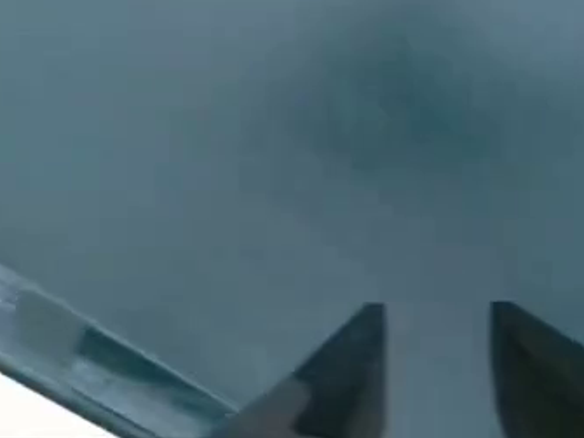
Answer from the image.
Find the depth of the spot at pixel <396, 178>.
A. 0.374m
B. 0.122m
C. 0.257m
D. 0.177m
D
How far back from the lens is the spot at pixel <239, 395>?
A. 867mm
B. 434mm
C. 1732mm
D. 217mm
D
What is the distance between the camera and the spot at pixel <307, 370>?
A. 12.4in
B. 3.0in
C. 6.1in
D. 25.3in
B
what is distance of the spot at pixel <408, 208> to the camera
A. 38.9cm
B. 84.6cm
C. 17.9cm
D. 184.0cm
C
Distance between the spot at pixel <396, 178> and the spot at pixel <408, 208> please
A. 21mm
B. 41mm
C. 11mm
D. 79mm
C
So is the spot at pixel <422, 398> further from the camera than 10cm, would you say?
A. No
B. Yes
B
